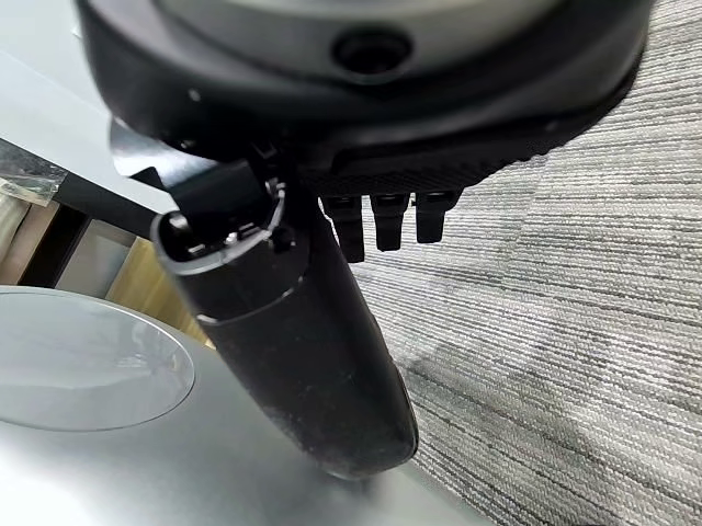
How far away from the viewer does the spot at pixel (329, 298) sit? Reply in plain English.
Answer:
Roughly 6.8 centimetres.
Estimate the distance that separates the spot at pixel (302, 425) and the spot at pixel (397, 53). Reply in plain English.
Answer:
The distance is about 7.9 centimetres.
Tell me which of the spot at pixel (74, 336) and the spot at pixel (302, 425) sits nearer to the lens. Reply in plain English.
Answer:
The spot at pixel (302, 425) is the nearer one.
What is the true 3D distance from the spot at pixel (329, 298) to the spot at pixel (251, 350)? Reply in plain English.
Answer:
~1.9 centimetres
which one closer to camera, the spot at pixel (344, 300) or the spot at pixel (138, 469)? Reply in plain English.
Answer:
Going with the spot at pixel (344, 300).
